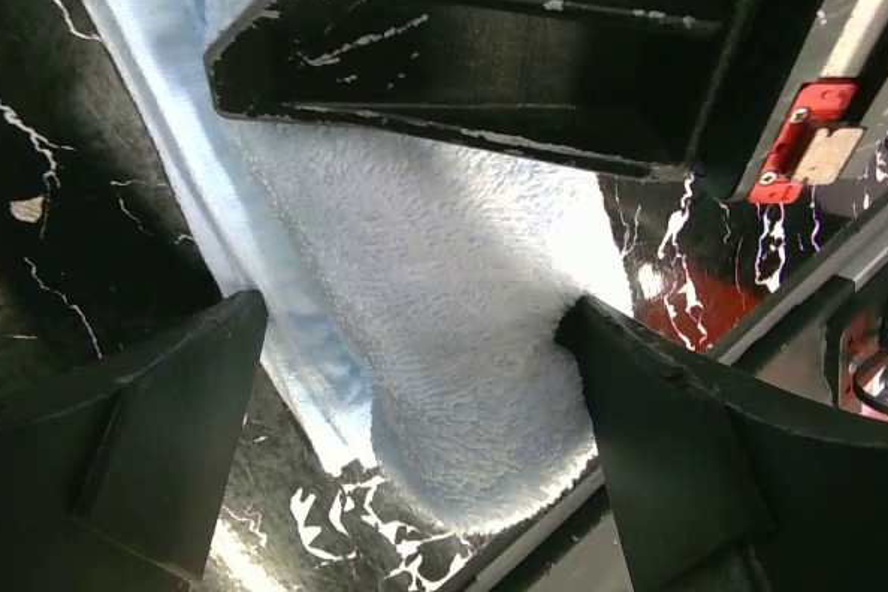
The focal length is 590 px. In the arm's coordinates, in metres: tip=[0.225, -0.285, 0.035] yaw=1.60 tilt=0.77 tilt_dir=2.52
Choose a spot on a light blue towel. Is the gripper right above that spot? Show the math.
Light blue towel: at (417, 266)
Going straight down, the gripper lands at: (414, 314)
Error right in the picture ~ -0.012 m
Error up in the picture ~ 0.021 m
Picture right, in the arm's axes = (cos(yaw), sin(yaw)) = (cos(1.60), sin(1.60)) = (-0.029, 1.000)
Picture up, in the arm's axes = (-sin(yaw), cos(yaw)) = (-1.000, -0.029)
Move = error right * picture right + error up * picture up = -0.012 * (-0.029, 1.000) + 0.021 * (-1.000, -0.029) = (-0.021, -0.013) m
New position = tip + move = (0.225, -0.285) + (-0.021, -0.013) = (0.204, -0.298) m
Distance to move = sqrt((-0.021)**2 + (-0.013)**2) = 0.025 m
Lined up (within 0.02 m)? 0.025 >= 0.02, so no
